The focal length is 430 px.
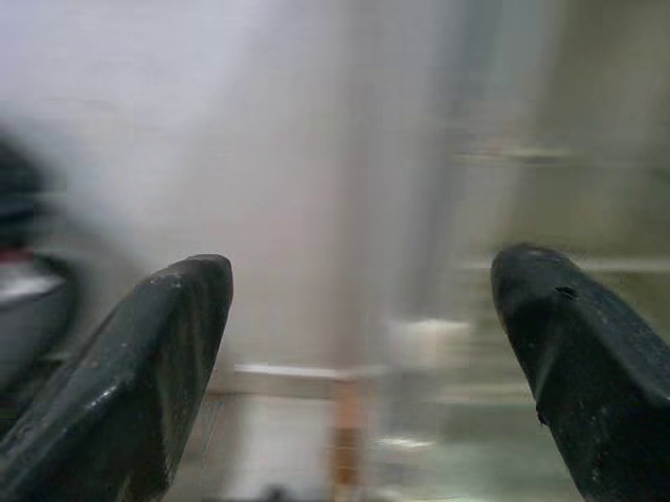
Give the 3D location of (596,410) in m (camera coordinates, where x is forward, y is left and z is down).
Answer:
(0.064, -0.039, 0.024)

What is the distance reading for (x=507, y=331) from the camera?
0.091 meters

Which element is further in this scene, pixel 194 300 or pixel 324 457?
pixel 324 457

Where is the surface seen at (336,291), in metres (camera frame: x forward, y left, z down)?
(0.845, 0.006, 0.078)

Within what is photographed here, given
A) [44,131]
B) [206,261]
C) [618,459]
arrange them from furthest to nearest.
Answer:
1. [44,131]
2. [206,261]
3. [618,459]

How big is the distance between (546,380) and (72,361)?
76 millimetres

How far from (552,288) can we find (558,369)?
0.014 m

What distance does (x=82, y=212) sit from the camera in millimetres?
779

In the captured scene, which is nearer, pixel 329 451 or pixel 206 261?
pixel 206 261

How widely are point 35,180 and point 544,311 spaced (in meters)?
0.804

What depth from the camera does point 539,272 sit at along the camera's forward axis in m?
0.084

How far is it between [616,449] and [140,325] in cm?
7.1

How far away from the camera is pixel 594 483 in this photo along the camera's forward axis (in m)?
0.066

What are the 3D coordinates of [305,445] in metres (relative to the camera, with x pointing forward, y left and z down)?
(0.890, 0.072, 0.404)

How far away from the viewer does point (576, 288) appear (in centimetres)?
7.4

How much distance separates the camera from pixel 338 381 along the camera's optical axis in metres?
0.936

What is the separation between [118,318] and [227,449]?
92.9 centimetres

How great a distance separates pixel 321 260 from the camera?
81.5 cm

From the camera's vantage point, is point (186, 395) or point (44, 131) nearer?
point (186, 395)

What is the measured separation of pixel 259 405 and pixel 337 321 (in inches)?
11.08

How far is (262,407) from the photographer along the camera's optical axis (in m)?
0.958

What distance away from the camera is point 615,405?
0.061m

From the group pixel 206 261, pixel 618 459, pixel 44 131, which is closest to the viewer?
pixel 618 459
